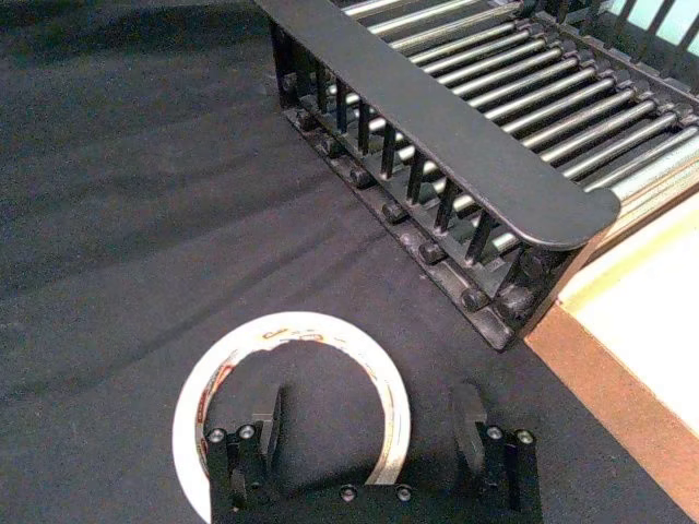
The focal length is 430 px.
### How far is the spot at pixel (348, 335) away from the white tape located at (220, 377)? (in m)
0.059 m

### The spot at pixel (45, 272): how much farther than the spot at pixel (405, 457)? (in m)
0.053 m

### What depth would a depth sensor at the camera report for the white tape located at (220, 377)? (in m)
0.186 m

